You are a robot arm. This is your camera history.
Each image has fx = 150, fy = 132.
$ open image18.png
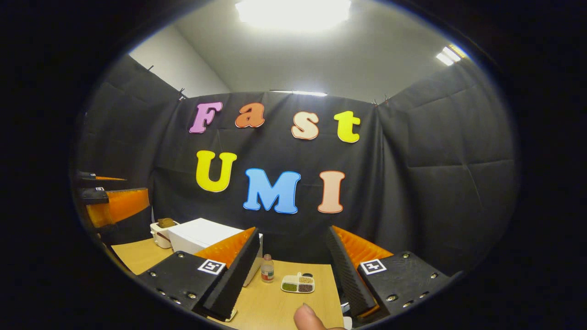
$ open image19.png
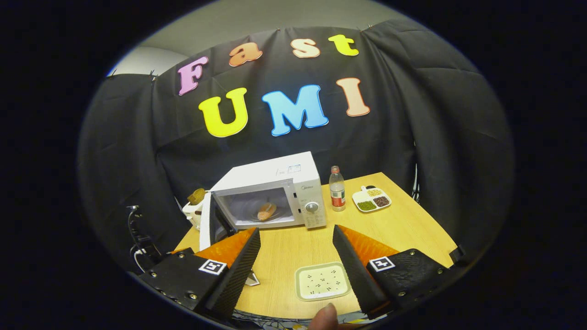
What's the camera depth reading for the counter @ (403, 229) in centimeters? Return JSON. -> {"result_cm": 37}
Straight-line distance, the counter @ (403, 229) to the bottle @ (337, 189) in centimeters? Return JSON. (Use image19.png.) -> {"result_cm": 32}
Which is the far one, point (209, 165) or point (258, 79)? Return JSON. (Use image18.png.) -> {"result": "point (258, 79)"}
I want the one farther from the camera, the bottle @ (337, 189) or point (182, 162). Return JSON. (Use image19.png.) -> {"result": "point (182, 162)"}
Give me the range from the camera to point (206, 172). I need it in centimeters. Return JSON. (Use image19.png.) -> {"result_cm": 84}
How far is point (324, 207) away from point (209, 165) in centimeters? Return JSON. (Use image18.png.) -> {"result_cm": 81}
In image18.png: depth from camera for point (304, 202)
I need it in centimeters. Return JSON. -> {"result_cm": 83}
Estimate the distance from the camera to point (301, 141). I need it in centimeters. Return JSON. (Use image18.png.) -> {"result_cm": 92}
